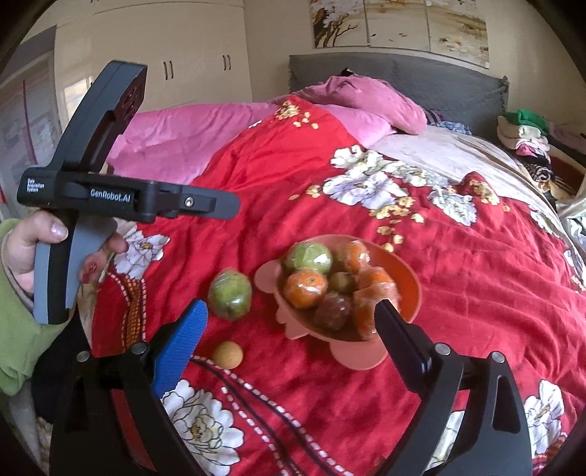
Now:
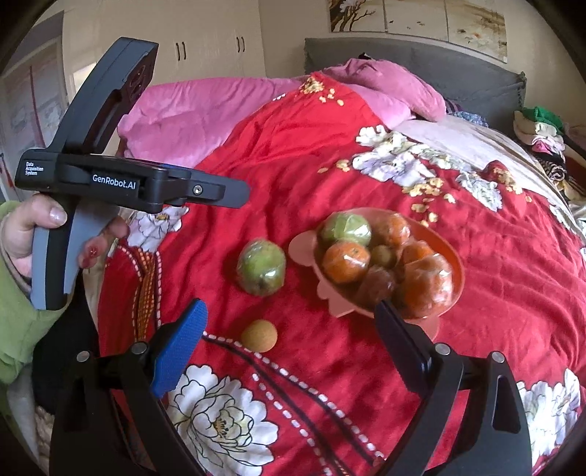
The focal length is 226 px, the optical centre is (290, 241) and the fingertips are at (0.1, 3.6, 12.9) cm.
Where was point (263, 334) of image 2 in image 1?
[230, 353]
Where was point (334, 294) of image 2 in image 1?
[291, 319]
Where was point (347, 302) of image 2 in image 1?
[302, 326]
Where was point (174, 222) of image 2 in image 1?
[157, 251]
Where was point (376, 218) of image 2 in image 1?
[336, 245]
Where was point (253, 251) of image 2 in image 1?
[221, 282]
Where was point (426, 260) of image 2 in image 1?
[372, 289]
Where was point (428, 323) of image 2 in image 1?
[374, 347]
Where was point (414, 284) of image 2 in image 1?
[360, 311]
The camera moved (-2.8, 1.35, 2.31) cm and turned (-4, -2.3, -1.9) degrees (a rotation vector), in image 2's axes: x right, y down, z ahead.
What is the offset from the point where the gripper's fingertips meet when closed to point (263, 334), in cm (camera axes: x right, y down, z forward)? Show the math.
Same point in image 1: (230, 353)
Lens distortion: too large to triangulate
Estimated depth: about 15.6 cm
Right of the camera: about -1.9 cm
Down from the camera: about 6.9 cm
Offset = (right, down, depth) - fingertips = (-1.9, 6.9, 15.6) - (0.1, 3.6, 12.9) = (-2.0, 3.3, 2.7) cm
Between the fingers? no
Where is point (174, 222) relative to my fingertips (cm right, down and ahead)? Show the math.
Same point in image 1: (157, 251)
Lens distortion: too large to triangulate
Estimated depth: about 27.5 cm
Right of the camera: about -15.6 cm
Down from the camera: about -2.6 cm
Offset = (right, down, depth) - fingertips = (-15.6, -2.6, 27.5) - (0.1, 3.6, 12.9) = (-15.7, -6.2, 14.6) cm
Between the fingers? no
